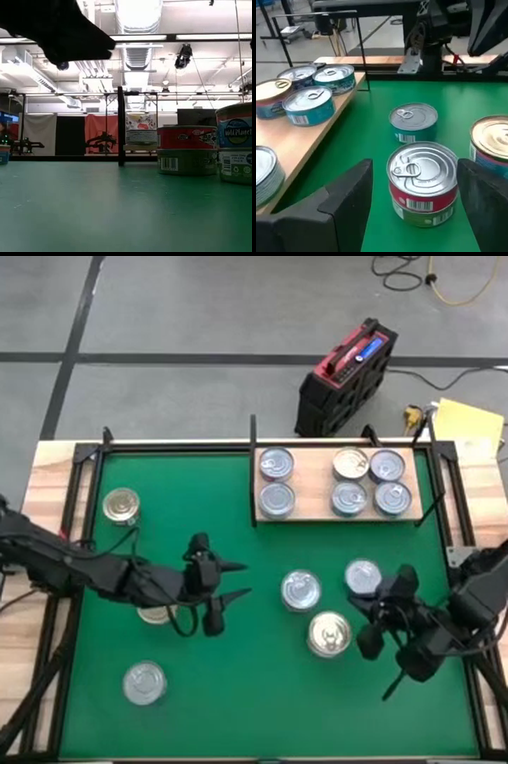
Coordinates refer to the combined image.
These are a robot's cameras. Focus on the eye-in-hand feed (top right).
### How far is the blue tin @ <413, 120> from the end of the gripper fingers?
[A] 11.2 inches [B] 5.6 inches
[A]

